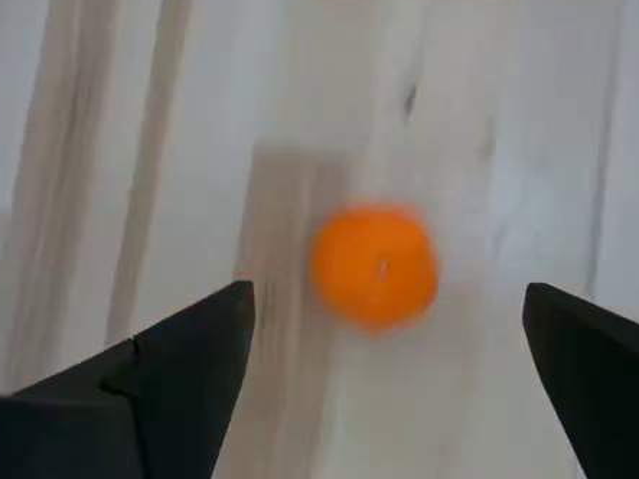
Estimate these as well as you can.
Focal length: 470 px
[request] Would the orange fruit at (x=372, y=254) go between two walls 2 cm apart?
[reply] no
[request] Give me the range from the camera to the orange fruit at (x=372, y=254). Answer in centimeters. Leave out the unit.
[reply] 14.3
